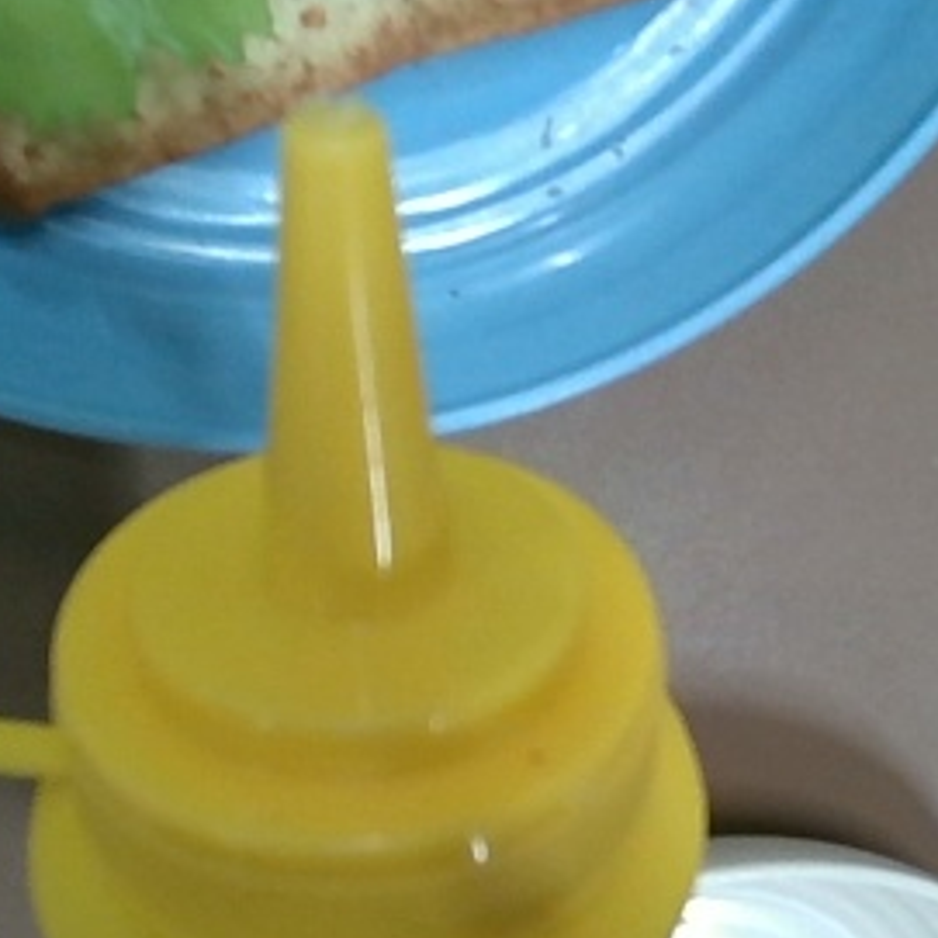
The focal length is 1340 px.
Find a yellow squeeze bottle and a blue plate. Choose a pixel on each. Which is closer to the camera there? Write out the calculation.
Yellow squeeze bottle: at (368, 839), depth ≈ 10.0 cm
Blue plate: at (614, 178), depth ≈ 17.6 cm
Compare the depths: 10.0 < 17.6
Answer: yellow squeeze bottle
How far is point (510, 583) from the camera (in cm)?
10.4
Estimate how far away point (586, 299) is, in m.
0.175
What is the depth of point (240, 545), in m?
0.121
